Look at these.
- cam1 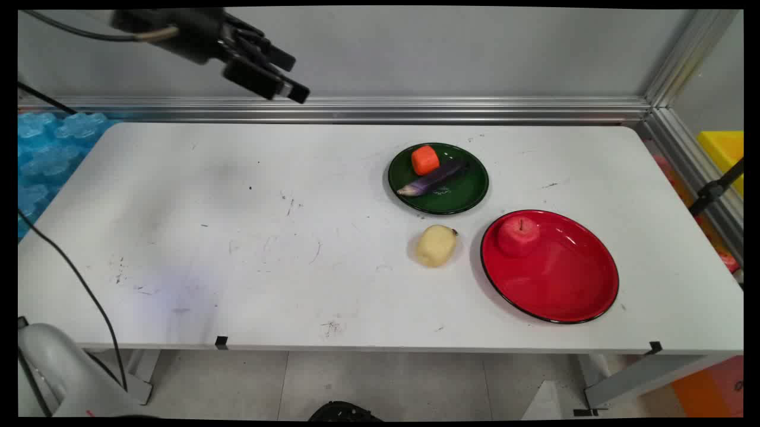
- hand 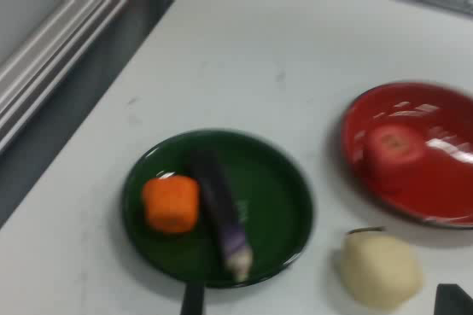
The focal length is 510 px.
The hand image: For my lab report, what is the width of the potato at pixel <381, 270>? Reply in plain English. Measured across, the potato at pixel <381, 270> comes to 8.2 centimeters.
